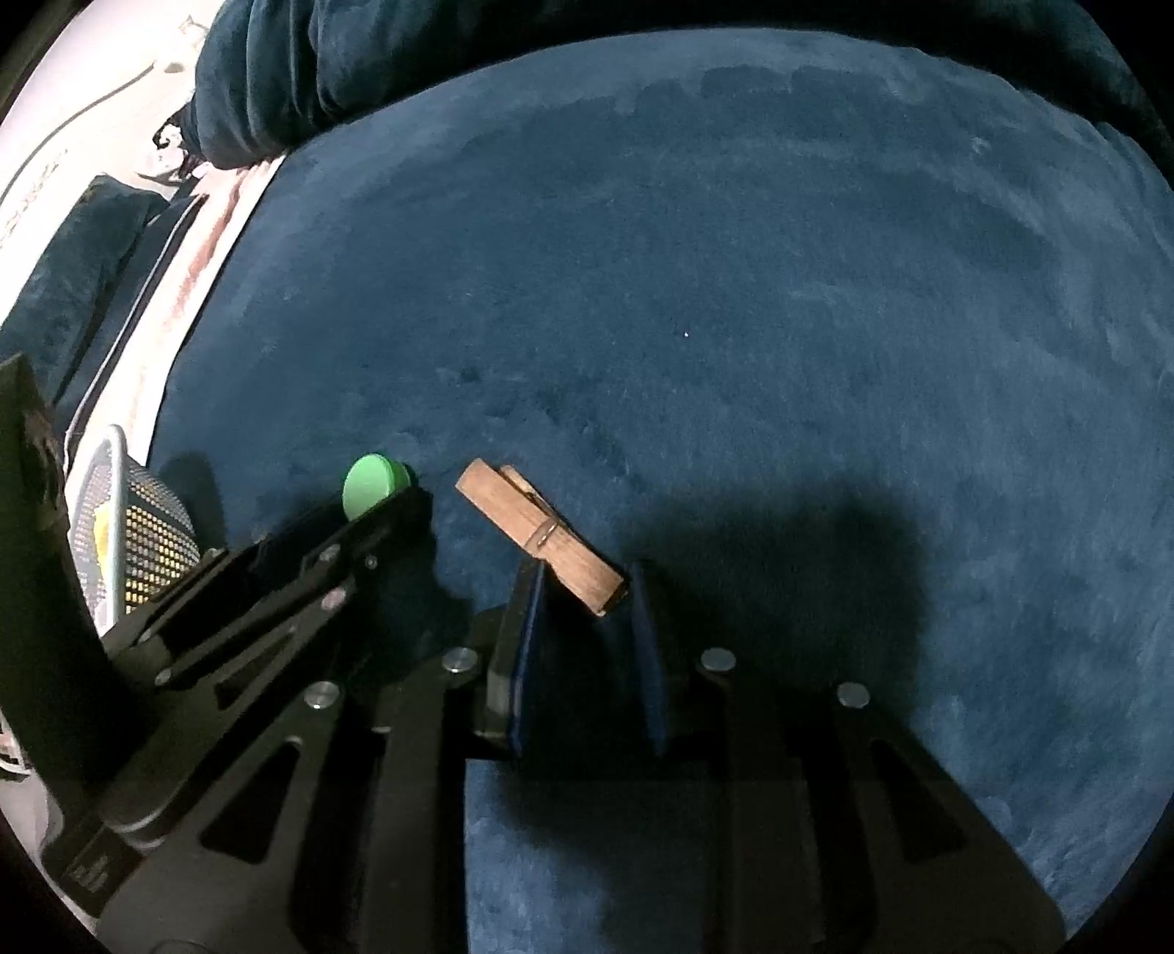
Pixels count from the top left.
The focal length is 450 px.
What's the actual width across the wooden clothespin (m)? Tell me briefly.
It measures about 0.015 meters.

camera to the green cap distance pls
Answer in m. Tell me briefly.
Close to 0.151 meters.

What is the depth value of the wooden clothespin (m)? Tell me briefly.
Estimated at 0.139 meters.

